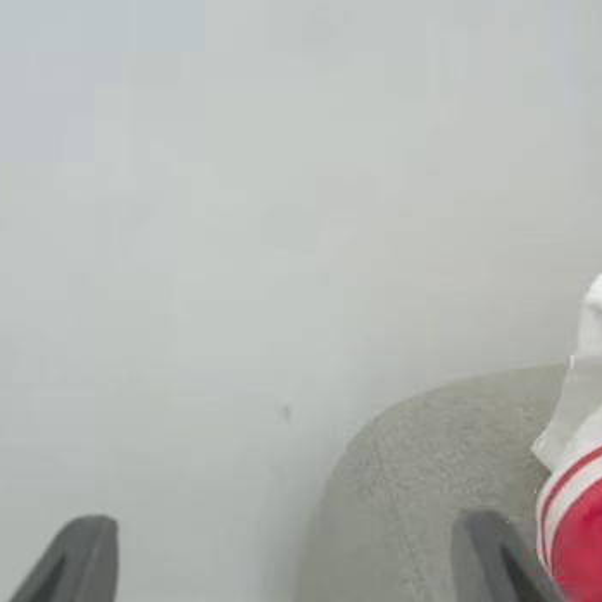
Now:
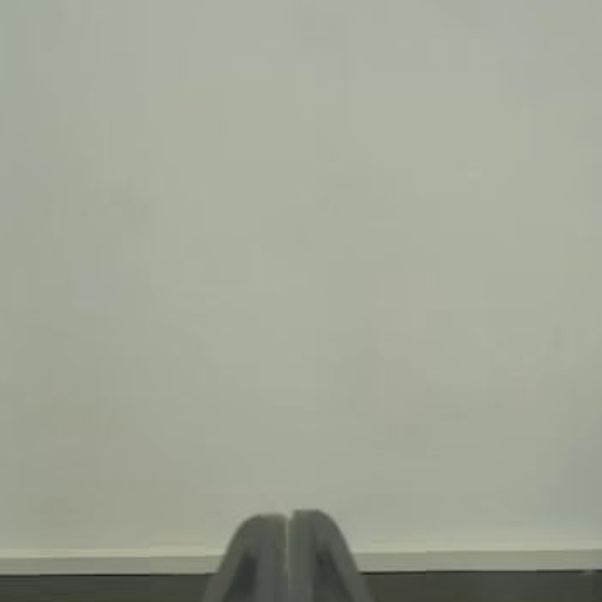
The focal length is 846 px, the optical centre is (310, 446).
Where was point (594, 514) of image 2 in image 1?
[224, 589]
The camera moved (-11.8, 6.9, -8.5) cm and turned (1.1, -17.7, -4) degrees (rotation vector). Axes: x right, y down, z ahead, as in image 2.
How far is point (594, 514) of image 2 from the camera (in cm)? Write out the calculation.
Match in image 1: (224, 589)
Lens distortion: small
With the camera's turn undone = (224, 589) rotated by (-1.1, 17.7, 4) degrees = (477, 611)
Disparity in x = 477 - 594 = -117 px
Pixels from centre = 477 - 310 = 167 px
Depth = (focal length * move right - pixels from centre * move ahead) / disparity = (846 * (-11.8) - 167 * (-8.5)) / (-117) = (-9982.8 - (-1419.5)) / (-117) = -8563.3 / (-117) = 73.2 cm
